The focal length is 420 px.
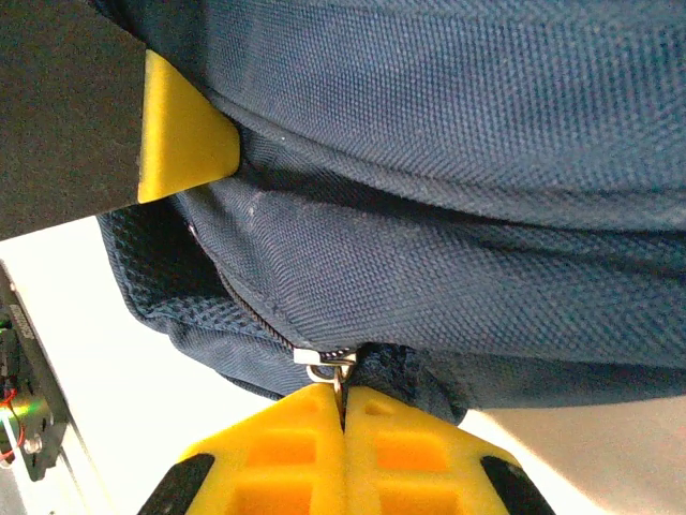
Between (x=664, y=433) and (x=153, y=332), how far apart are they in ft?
0.66

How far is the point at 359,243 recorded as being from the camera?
78 mm

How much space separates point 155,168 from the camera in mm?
93

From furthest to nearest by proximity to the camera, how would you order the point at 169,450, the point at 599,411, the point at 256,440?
the point at 169,450
the point at 599,411
the point at 256,440

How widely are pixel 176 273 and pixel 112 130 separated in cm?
6.0

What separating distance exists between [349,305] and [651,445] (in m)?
0.07

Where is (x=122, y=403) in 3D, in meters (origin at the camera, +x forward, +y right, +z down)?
(0.228, -0.119, 0.080)

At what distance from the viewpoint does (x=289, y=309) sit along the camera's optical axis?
89 mm

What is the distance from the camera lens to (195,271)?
0.455 feet

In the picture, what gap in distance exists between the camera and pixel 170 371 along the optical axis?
0.20 metres

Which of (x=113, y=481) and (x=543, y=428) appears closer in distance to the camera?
(x=543, y=428)

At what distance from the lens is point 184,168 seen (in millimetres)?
98

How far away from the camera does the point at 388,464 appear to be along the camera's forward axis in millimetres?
73

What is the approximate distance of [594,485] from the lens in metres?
0.09

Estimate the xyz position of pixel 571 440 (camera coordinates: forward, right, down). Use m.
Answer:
(0.095, 0.053, 0.042)

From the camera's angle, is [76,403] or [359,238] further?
[76,403]

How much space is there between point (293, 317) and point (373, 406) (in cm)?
2.4

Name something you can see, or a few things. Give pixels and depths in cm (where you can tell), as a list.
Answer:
- slider (322,354): 8.8 cm
- bag (451,140)
